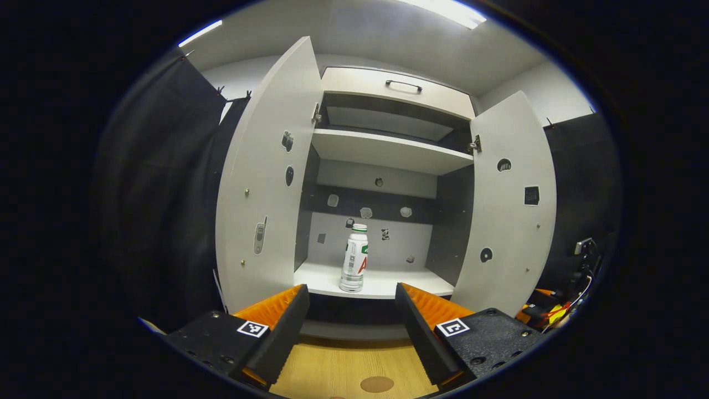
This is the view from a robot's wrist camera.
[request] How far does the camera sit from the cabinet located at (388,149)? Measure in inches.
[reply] 19.0
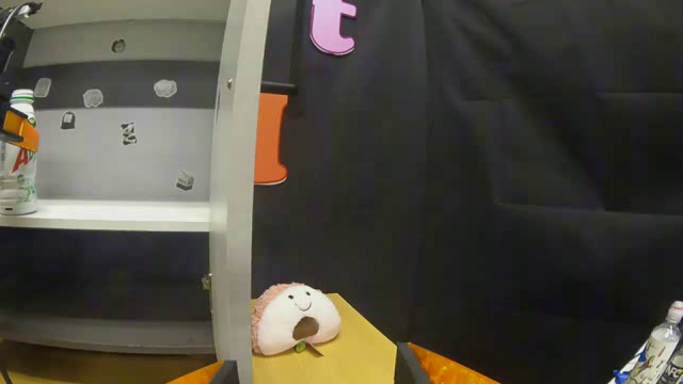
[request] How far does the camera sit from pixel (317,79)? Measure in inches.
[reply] 39.3
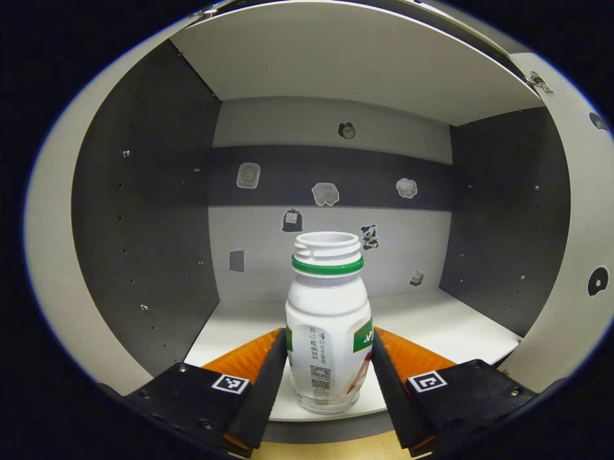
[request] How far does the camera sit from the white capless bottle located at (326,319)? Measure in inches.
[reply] 3.4
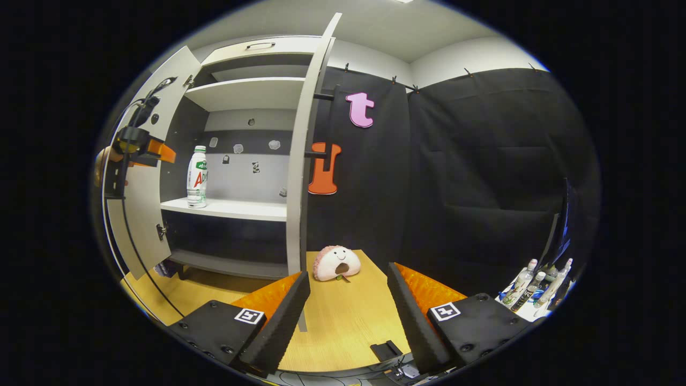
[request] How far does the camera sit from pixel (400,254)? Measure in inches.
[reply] 45.1
